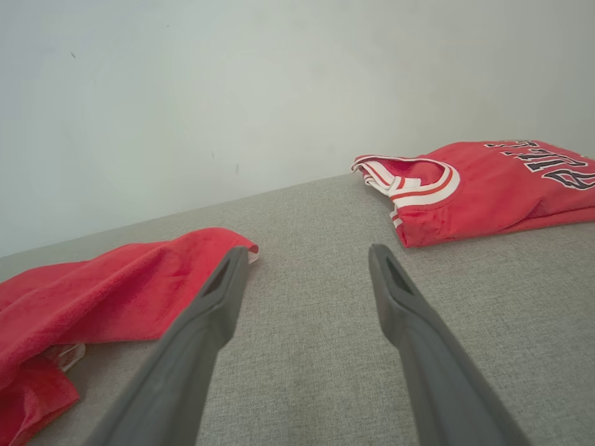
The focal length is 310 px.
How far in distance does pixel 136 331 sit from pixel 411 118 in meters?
0.536

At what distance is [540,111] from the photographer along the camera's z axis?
53.6cm

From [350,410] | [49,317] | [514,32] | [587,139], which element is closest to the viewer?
[350,410]

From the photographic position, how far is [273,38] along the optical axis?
0.506 m

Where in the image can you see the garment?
(46, 291)

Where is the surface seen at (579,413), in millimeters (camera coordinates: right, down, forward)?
(135, 91, 125)

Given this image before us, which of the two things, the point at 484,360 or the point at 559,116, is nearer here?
the point at 484,360

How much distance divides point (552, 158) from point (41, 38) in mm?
729

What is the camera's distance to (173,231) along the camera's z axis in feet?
1.273

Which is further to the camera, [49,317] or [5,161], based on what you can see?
[5,161]

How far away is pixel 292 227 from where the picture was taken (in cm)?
32.2

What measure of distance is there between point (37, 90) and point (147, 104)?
185mm

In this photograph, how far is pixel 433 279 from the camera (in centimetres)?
21.3

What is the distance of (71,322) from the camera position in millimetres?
191

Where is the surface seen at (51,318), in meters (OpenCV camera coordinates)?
(-0.148, 0.057, 0.186)

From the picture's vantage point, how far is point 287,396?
0.167 meters

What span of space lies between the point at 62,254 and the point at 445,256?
45.2 cm

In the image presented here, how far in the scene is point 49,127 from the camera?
0.569m
